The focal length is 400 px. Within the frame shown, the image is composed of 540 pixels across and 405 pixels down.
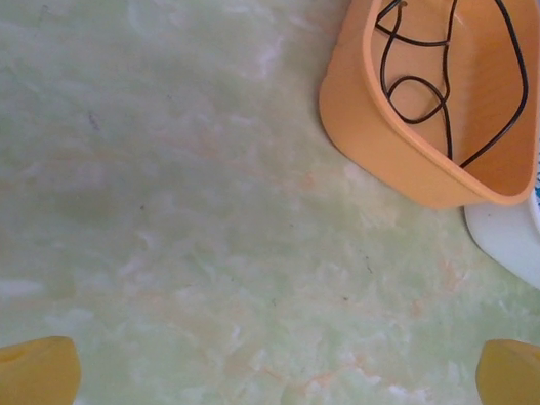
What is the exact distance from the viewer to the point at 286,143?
26.3 cm

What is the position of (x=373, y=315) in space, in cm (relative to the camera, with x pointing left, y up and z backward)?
(-6.9, -7.5, -26.5)

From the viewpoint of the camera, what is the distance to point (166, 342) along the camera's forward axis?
19.6cm

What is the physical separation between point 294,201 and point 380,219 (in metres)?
0.074

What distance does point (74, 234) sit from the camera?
0.614 ft

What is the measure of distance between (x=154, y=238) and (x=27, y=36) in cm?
11.7

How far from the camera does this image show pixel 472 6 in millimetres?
379

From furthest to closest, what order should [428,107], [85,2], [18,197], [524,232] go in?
[428,107]
[524,232]
[85,2]
[18,197]

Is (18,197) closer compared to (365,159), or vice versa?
(18,197)

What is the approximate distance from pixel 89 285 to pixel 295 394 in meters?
0.126

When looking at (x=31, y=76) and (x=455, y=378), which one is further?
(x=455, y=378)

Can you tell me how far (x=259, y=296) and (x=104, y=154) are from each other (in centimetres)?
11.3

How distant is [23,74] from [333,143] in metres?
0.184

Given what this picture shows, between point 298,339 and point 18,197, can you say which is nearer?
point 18,197

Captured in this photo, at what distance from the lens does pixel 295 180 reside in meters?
0.260

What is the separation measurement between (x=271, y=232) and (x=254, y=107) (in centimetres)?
8.0

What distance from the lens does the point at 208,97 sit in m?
0.241

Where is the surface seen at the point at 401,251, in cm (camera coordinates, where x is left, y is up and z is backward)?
(-9.6, -3.6, -29.2)

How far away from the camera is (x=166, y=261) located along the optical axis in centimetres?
20.6

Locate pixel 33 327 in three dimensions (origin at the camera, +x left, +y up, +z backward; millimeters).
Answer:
(101, -53, -170)

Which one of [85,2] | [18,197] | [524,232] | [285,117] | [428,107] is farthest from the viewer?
[428,107]

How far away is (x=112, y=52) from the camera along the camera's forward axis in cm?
21.8

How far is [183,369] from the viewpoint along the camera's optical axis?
197 millimetres
